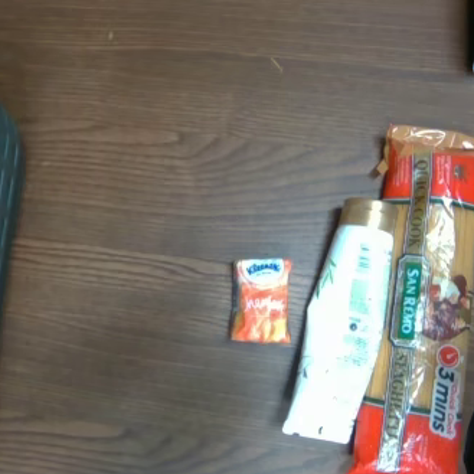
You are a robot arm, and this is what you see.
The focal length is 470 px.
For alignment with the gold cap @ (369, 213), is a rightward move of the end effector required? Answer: yep
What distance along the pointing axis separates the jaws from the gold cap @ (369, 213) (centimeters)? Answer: 31
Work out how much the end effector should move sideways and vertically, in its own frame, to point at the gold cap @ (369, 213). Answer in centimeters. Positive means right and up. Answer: 14, -7
